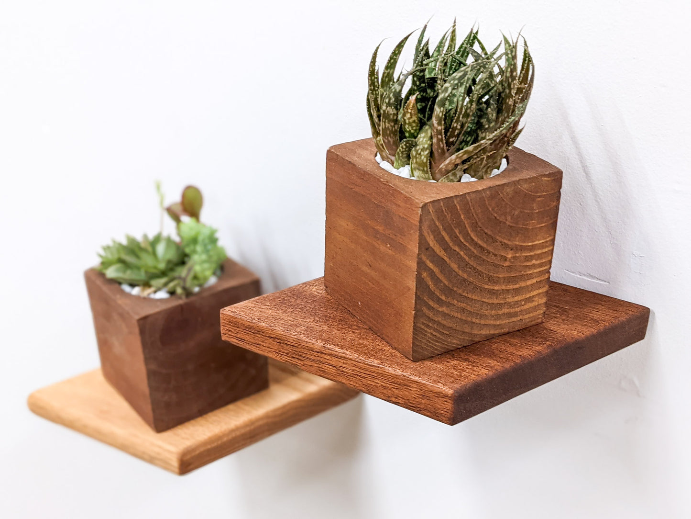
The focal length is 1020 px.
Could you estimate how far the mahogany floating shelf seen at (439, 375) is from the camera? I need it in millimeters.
511
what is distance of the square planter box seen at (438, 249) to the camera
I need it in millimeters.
503
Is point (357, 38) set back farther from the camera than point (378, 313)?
yes
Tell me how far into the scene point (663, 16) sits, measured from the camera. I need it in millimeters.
522
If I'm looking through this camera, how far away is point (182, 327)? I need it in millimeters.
705
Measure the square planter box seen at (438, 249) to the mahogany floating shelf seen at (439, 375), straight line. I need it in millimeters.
63
